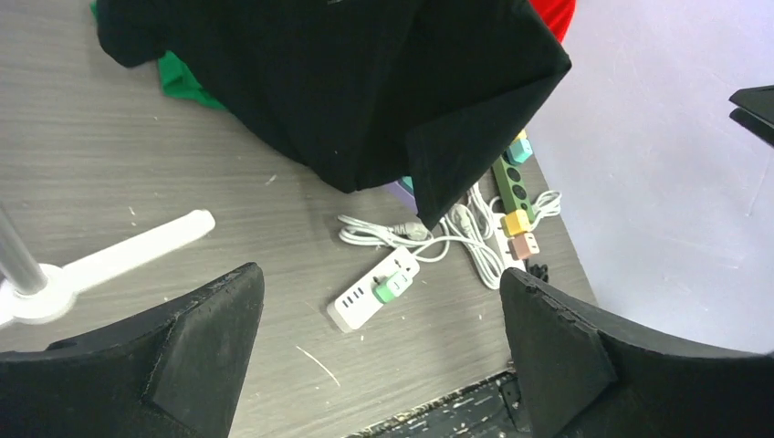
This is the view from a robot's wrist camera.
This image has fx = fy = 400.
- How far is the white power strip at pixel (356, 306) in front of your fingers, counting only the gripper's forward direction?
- 18 cm.
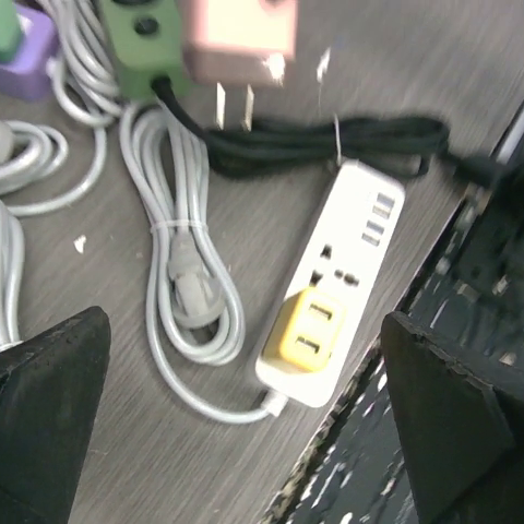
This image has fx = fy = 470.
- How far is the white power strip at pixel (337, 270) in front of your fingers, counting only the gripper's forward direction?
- 10 cm.
